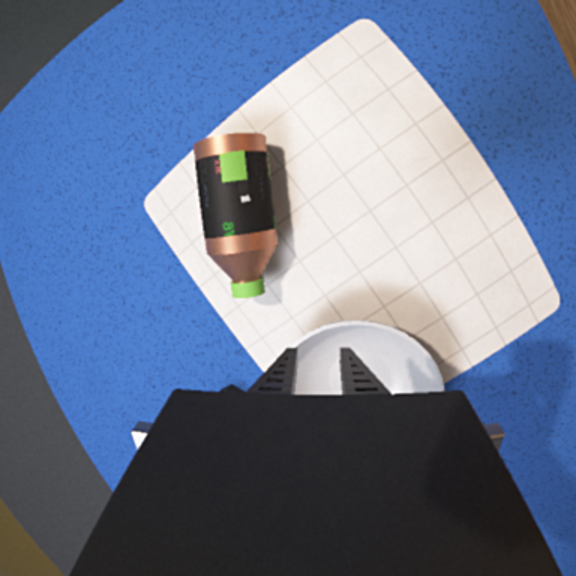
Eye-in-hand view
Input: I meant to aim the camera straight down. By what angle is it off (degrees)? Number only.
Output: 20
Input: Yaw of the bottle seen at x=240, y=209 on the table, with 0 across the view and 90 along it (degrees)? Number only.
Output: 83
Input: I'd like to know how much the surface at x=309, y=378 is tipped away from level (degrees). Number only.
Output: 35
